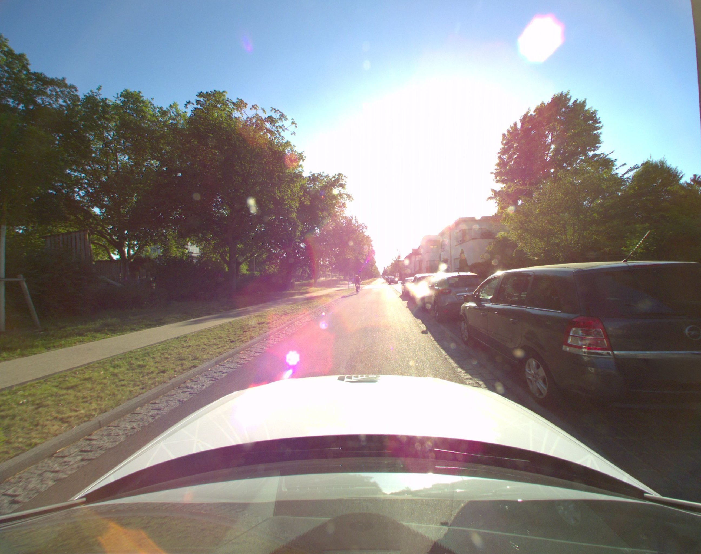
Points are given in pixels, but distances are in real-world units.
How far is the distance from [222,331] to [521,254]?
572 inches

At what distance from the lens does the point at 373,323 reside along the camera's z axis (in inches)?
327

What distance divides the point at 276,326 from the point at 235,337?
54.9 inches

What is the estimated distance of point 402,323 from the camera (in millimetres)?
8213

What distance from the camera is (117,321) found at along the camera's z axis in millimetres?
7792

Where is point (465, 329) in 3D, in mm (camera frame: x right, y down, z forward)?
(2393, 1167, 5709)

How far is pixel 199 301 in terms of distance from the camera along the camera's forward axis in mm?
13921

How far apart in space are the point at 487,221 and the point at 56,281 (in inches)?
1285

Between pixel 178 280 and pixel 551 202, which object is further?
pixel 178 280

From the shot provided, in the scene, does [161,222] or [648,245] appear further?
[161,222]

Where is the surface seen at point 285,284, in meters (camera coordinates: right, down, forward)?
(-6.85, 0.84, 25.56)

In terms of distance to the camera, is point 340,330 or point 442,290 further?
point 442,290

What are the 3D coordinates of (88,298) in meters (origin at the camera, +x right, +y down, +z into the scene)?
(-9.23, 0.79, 9.06)

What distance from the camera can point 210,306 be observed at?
12.0 m

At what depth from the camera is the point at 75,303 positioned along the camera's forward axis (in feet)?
30.0

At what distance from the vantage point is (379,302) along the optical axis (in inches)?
577

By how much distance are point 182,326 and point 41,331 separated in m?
2.91

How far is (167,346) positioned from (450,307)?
7.39 metres

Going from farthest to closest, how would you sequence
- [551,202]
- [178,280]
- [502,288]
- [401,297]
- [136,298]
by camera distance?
[401,297] > [178,280] > [136,298] > [551,202] > [502,288]

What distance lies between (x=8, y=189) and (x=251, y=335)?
657 cm

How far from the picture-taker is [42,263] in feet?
26.9

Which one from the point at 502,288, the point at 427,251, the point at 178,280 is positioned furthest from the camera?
the point at 427,251

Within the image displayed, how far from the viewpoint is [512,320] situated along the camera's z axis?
3.50 m
